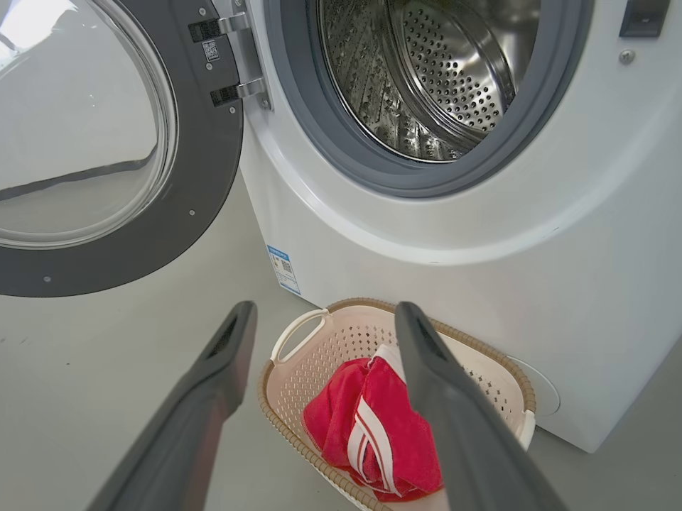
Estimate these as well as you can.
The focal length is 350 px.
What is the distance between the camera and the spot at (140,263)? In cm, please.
around 48.6 cm
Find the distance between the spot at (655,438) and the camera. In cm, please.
around 45.4 cm
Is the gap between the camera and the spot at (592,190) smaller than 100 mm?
no
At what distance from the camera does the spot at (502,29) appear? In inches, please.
around 21.1 in
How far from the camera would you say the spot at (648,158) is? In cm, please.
around 24.8 cm
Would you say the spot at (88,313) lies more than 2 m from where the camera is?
no
